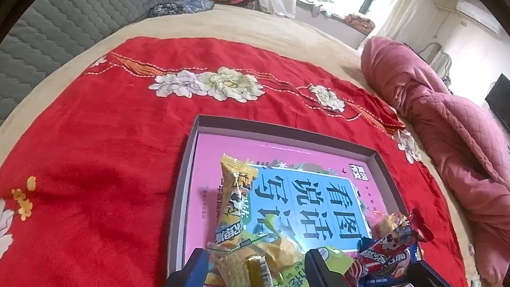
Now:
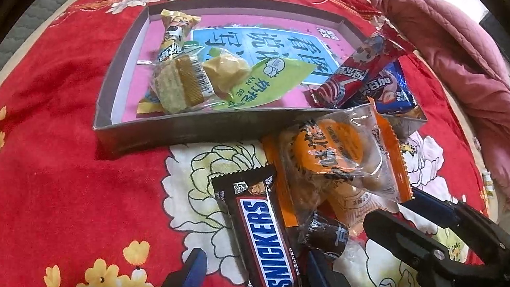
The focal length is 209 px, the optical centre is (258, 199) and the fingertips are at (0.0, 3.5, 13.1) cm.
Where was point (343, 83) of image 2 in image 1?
[368, 265]
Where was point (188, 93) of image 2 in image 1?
out of view
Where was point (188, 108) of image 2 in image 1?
out of view
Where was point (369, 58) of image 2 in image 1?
[394, 247]
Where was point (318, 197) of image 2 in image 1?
out of view
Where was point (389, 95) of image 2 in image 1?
[401, 270]
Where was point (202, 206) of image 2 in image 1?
out of view
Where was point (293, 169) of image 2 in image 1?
out of view
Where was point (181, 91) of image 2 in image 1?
out of view
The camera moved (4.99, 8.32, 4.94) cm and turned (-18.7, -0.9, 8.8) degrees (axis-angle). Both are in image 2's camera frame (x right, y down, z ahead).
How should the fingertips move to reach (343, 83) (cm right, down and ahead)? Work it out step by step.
Same point in image 1: (368, 265)
Lens distortion: too large to triangulate
Estimated depth ~ 14.3 cm
Right of the camera ~ 7.0 cm
Down from the camera ~ -9.5 cm
From the fingertips = (right, down, depth) - fingertips = (7.0, -9.5, 14.3) - (0.0, 3.5, 13.1) = (7.0, -13.0, 1.2) cm
If I closed now, would that point be between the fingertips? no
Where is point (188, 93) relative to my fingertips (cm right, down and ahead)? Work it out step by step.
Same point in image 1: out of view, so can't triangulate
Estimated depth ~ 11.5 cm
Right of the camera ~ -4.5 cm
Down from the camera ~ -6.7 cm
From the fingertips = (right, down, depth) - fingertips = (-4.5, -6.7, 11.5) - (0.0, 3.5, 13.1) = (-4.5, -10.2, -1.6) cm
If I closed now, would that point be between the fingertips? no
